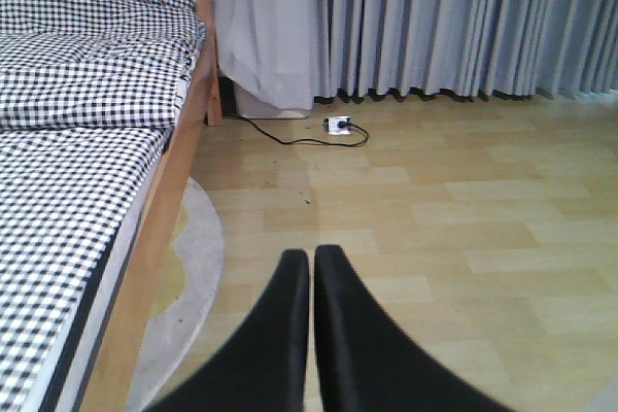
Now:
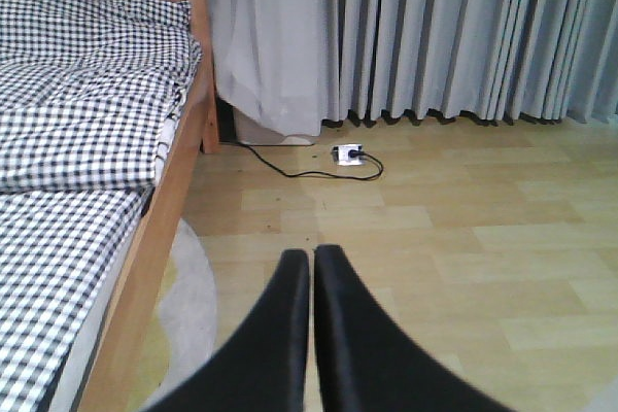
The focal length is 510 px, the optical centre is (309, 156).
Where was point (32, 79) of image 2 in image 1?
[67, 46]
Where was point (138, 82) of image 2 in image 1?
[156, 48]
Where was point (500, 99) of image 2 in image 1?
[474, 78]
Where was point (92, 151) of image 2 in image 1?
[123, 96]
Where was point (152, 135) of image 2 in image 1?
[171, 86]
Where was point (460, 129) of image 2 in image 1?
[439, 104]
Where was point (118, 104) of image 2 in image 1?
[142, 62]
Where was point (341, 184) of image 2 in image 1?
[331, 150]
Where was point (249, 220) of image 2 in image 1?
[250, 178]
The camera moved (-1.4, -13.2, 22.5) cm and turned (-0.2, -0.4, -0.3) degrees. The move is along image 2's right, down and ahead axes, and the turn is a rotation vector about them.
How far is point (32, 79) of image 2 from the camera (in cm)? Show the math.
In image 1: (67, 46)
Lens distortion: small
Corrected for the turn = (67, 46) rotated by (0.2, 0.4, 0.3) degrees = (72, 43)
Parallax in x = 72 - 32 = 40 px
Pixels from centre = 72 - 309 = -237 px
Depth = (focal length × move right - pixels from centre × move ahead) / parallax = (510 × (-1.4) - (-237) × 22.5) / 40 = (-714 - (-5332.5)) / 40 = 4618.5 / 40 = 115.5 cm
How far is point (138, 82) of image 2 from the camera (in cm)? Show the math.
In image 1: (156, 48)
Lens distortion: small
Corrected for the turn = (156, 48) rotated by (0.2, 0.4, 0.3) degrees = (160, 46)
Parallax in y = 46 - 82 = -36 px
Pixels from centre = 46 - 156 = -110 px
Depth = (focal length × move down - pixels from centre × move ahead) / parallax = (510 × (-13.2) - (-110) × 22.5) / (-36) = (-6732 - (-2475)) / (-36) = -4257 / (-36) = 118.2 cm
